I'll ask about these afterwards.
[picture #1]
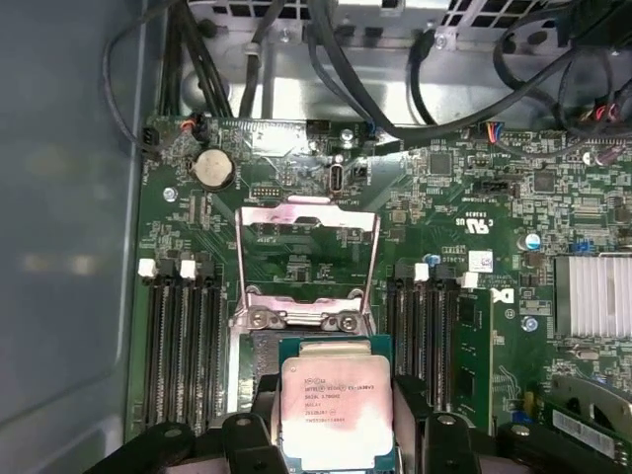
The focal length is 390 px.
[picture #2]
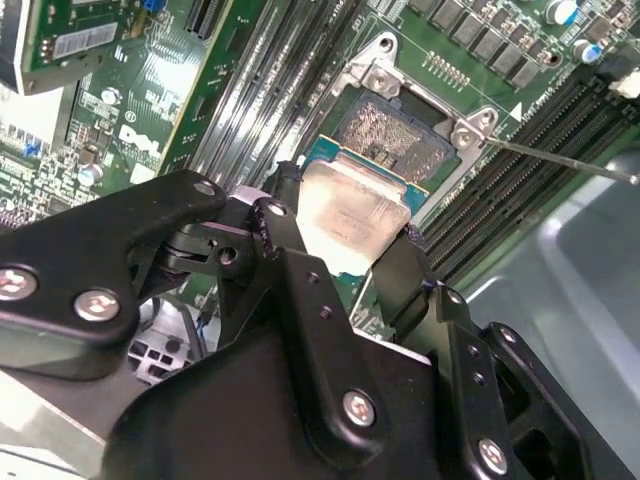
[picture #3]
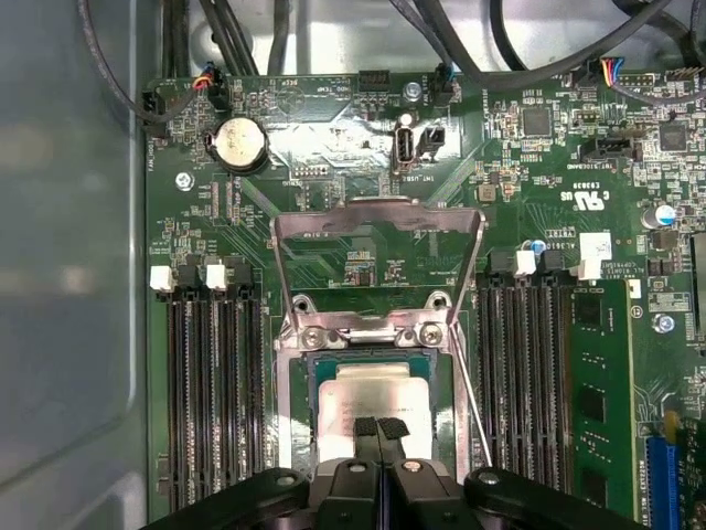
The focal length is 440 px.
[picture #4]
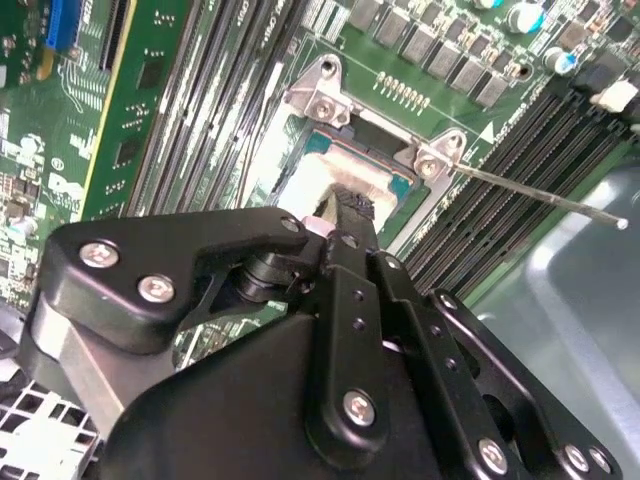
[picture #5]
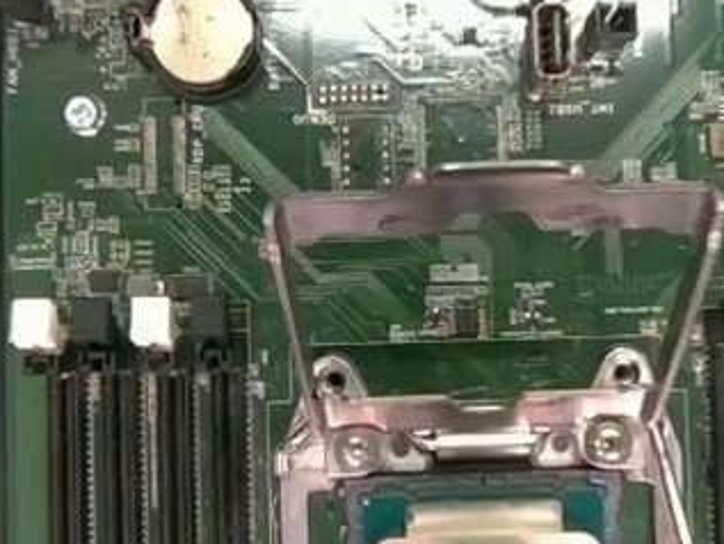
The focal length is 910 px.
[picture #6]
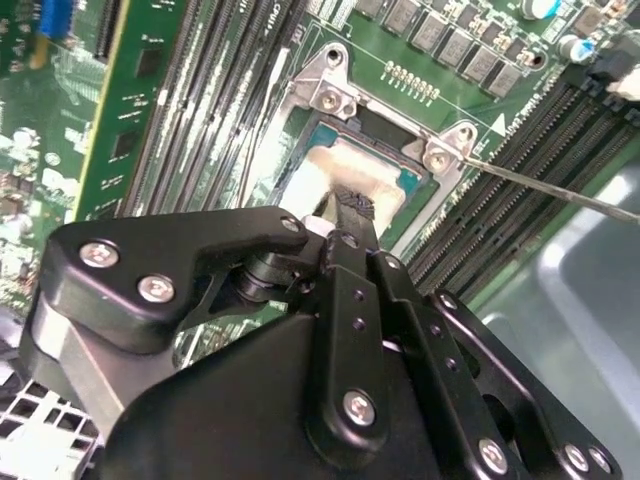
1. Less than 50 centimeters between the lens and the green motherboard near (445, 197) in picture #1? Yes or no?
Yes
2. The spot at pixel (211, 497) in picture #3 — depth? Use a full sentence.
The camera depth at the spot at pixel (211, 497) in picture #3 is 9.5 centimeters.
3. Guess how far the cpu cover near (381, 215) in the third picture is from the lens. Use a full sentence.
The cpu cover near (381, 215) in the third picture sits 12.2 centimeters from the camera.
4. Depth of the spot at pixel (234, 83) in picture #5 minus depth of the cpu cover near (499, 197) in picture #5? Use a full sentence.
The camera's distance to the spot at pixel (234, 83) in picture #5 is greater than its distance to the cpu cover near (499, 197) in picture #5 by 6.0 centimeters.
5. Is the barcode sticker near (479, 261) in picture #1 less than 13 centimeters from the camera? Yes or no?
No
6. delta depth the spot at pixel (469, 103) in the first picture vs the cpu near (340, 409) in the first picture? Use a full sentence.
How much farther the spot at pixel (469, 103) in the first picture is than the cpu near (340, 409) in the first picture from the camera: 8.0 centimeters.
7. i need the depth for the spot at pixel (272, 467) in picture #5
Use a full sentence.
Looking through the camera, the spot at pixel (272, 467) in picture #5 is about 17.2 centimeters away.
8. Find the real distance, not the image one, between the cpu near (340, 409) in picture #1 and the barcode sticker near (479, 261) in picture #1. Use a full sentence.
The distance separating the cpu near (340, 409) in picture #1 and the barcode sticker near (479, 261) in picture #1 is roughly 11.2 centimeters.
